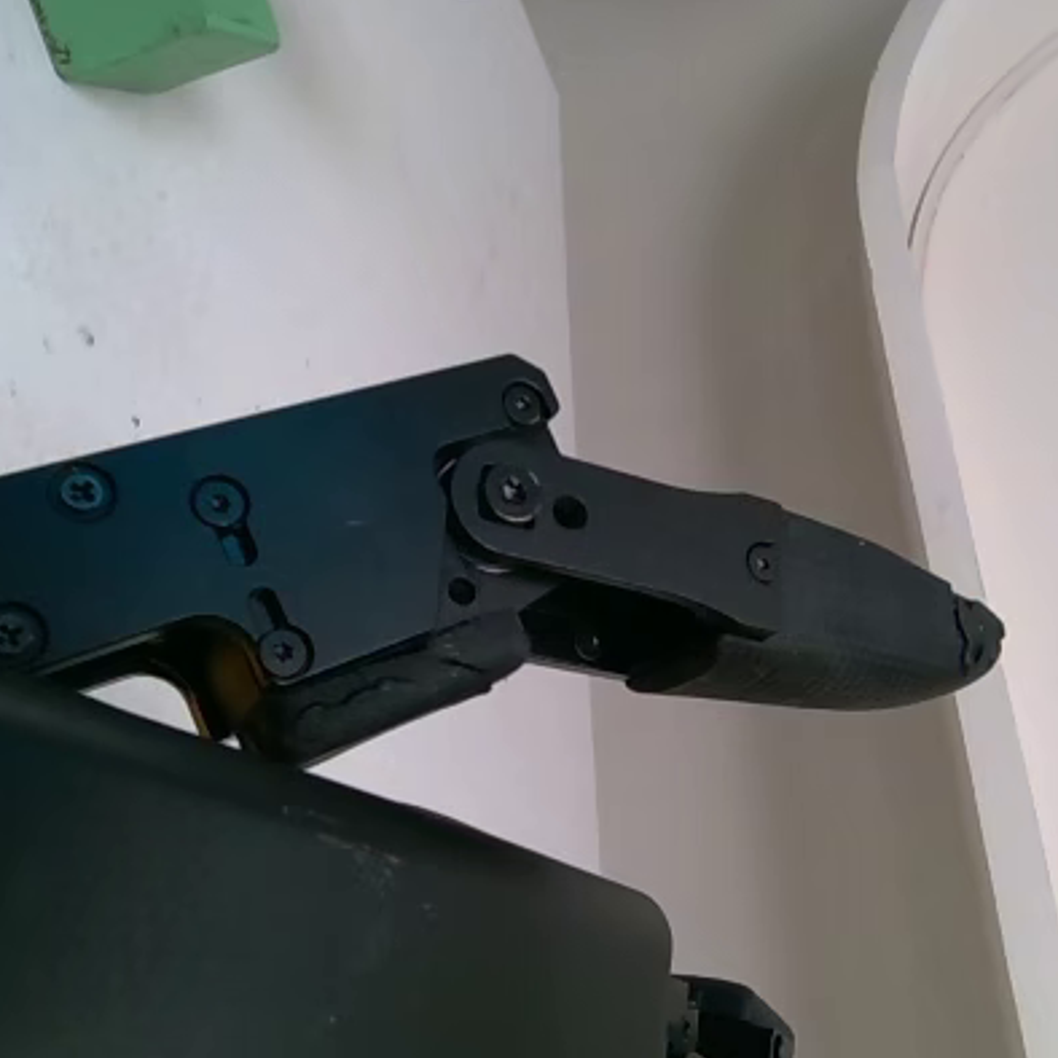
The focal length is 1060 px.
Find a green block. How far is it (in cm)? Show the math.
Position in the image: (151, 38)
Edge pixels: (46, 41), (277, 41)
Size in the image = 277 - 46 = 231 px
True size ≈ 6.2 cm
Depth = focal length * true size / size in the image = 1060 * 6.2 / 231 = 28.5 cm
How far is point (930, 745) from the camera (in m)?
0.738
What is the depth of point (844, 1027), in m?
0.687
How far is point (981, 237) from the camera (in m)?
0.976
